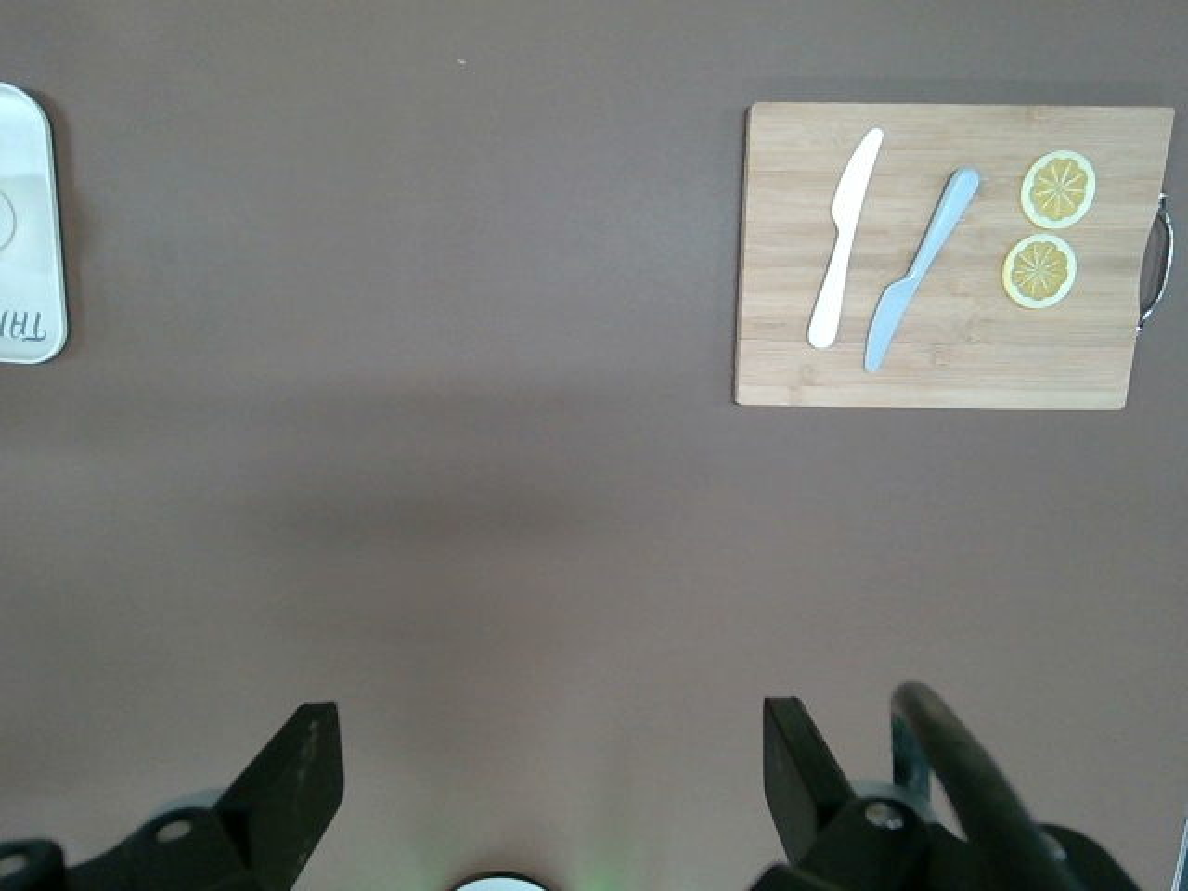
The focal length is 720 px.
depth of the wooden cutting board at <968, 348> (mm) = 591
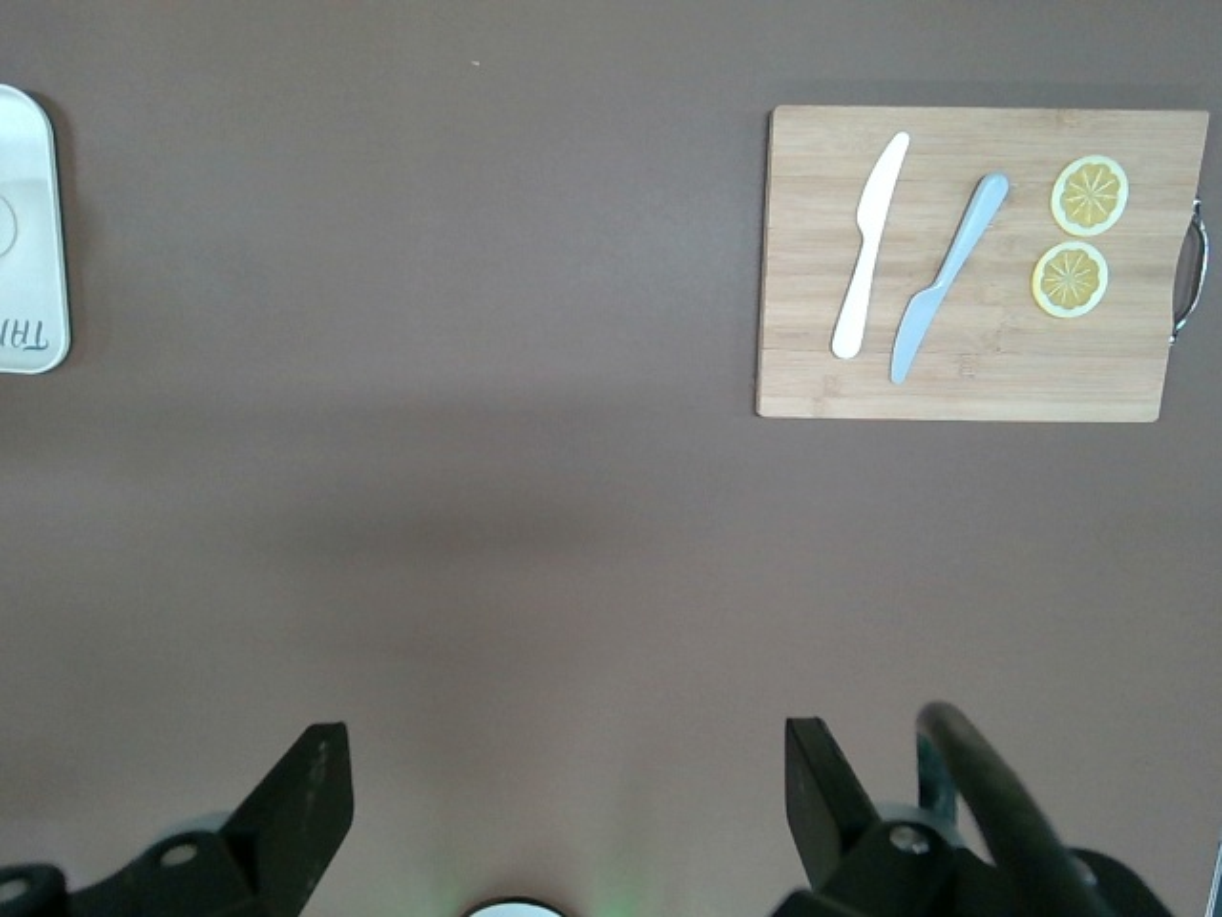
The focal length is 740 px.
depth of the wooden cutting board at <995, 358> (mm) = 591
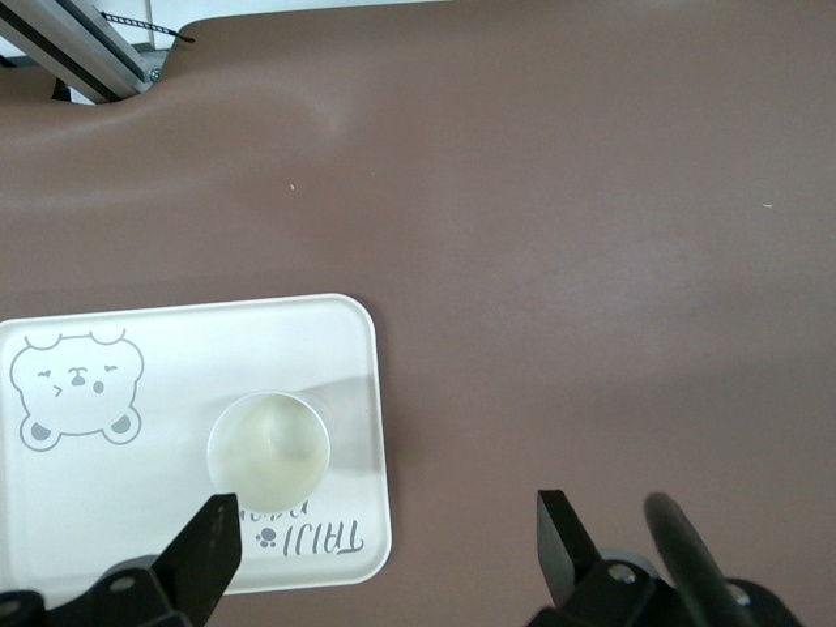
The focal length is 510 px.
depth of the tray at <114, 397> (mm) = 398
